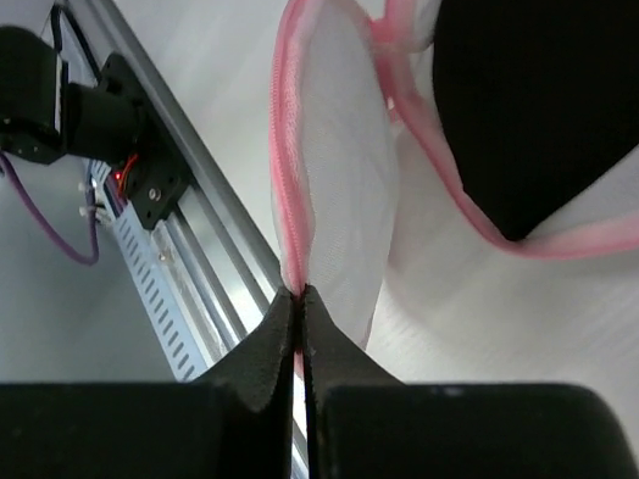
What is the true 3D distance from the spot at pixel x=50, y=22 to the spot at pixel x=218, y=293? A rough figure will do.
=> 48cm
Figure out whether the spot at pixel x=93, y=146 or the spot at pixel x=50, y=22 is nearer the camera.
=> the spot at pixel x=93, y=146
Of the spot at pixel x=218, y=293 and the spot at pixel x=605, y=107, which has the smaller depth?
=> the spot at pixel x=605, y=107
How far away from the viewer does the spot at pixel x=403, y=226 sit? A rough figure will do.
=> 26cm
